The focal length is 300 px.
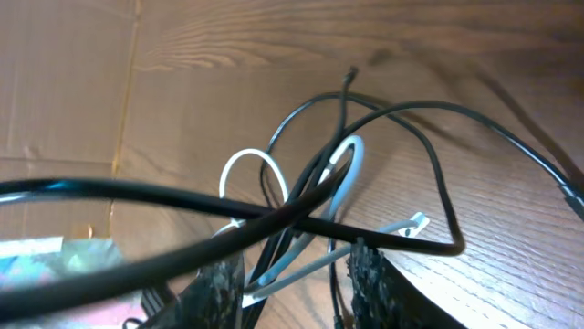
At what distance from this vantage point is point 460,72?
7.91 inches

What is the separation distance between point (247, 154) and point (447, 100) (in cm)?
23.3

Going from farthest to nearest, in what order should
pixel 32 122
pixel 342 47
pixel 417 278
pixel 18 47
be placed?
pixel 32 122 > pixel 18 47 > pixel 342 47 > pixel 417 278

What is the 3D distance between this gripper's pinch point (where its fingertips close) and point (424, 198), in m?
0.152

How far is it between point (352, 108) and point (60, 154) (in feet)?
2.485

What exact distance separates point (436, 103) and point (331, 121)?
0.095 metres

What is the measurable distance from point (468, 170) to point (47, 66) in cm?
83.5

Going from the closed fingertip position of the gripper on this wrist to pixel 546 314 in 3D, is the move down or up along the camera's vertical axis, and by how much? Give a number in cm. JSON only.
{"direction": "down", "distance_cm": 4.8}

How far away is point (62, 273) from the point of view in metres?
0.787

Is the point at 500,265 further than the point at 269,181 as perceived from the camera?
No

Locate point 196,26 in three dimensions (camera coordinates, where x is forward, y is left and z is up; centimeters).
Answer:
(50.3, 15.8, 23.4)

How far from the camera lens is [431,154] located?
0.210m

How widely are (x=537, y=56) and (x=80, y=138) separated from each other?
0.868 meters

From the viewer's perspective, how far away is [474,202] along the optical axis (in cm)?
18.9

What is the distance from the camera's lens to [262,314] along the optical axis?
1.078 ft

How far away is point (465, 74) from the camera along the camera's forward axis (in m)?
0.199

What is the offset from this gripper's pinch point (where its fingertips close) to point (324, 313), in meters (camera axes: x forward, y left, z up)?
(0.172, -0.032, -0.100)

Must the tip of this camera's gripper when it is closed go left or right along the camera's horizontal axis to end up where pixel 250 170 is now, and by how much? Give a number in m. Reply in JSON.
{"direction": "left", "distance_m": 0.047}

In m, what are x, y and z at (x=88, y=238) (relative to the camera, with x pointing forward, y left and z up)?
(0.804, 0.549, -0.208)

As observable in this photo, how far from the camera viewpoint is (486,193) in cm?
18.5

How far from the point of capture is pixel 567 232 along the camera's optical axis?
6.18 inches

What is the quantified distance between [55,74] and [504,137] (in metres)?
0.847

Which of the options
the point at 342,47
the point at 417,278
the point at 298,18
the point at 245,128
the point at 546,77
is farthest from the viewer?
the point at 245,128

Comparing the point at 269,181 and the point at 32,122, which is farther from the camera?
the point at 32,122

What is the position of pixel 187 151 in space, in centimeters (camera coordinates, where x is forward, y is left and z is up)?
(49.4, 17.0, 2.0)

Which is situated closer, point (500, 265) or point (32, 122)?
point (500, 265)

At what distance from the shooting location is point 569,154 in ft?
0.520
